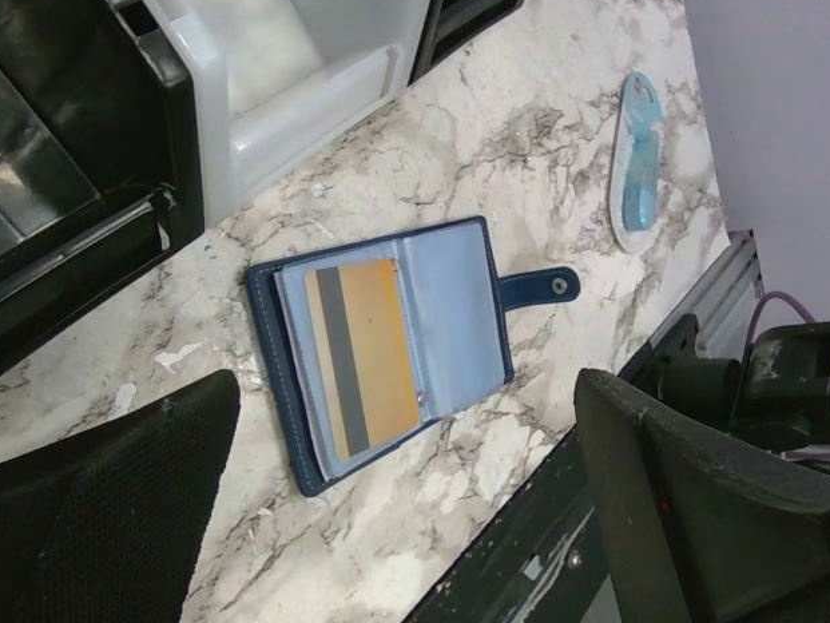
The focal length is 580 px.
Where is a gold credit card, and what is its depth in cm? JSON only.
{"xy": [352, 292], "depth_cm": 26.8}
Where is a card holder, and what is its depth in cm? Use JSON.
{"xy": [459, 298], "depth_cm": 31.9}
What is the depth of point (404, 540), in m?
0.298
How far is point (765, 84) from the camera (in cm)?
61.7
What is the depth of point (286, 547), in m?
0.250
